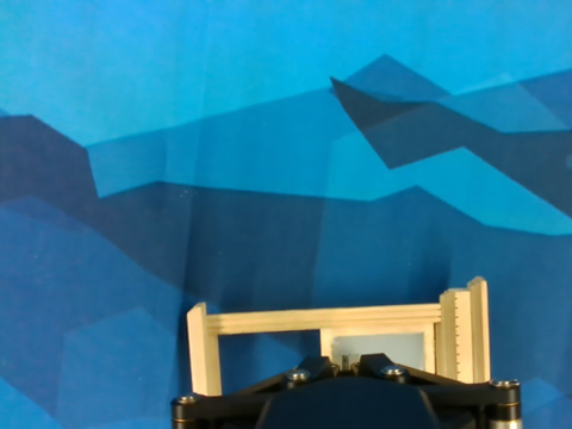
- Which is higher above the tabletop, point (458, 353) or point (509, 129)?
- Point (458, 353)
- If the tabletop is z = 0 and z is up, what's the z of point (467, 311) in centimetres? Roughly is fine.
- 2 centimetres
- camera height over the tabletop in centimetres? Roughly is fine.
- 27 centimetres
